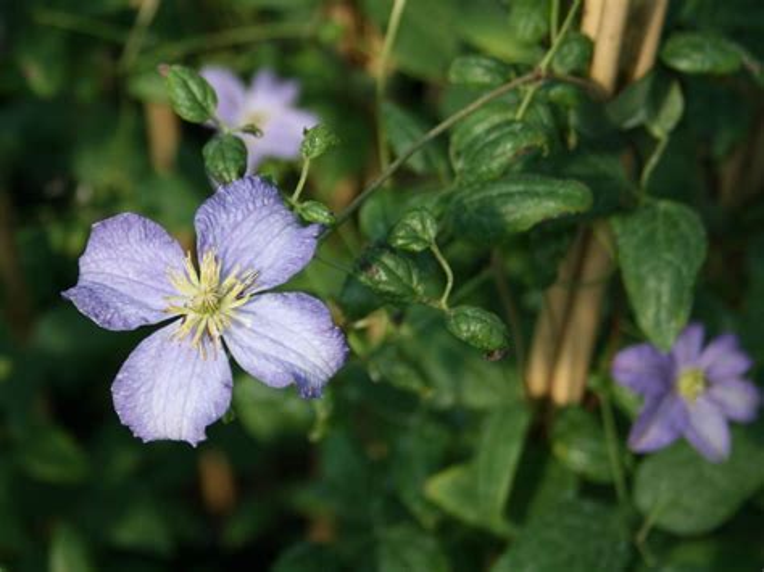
> how far away is the green leaf at pixel x=660, y=265 from the camera in this shot
A) 25.6 centimetres B) 14.2 centimetres C) 46.0 centimetres D) 7.9 centimetres
C
> Estimate the clematis petal at pixel x=126, y=273's real width, not how big it looks in the image.
A) 1.8 centimetres B) 2.8 centimetres
B
